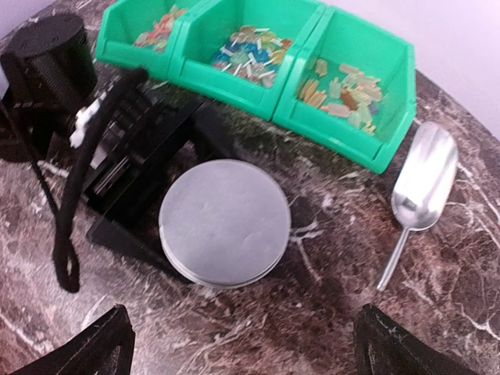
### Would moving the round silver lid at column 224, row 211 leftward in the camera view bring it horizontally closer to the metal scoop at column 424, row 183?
no

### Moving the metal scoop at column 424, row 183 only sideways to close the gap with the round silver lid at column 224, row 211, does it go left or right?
left

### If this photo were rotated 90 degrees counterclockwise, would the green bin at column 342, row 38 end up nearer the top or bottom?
top

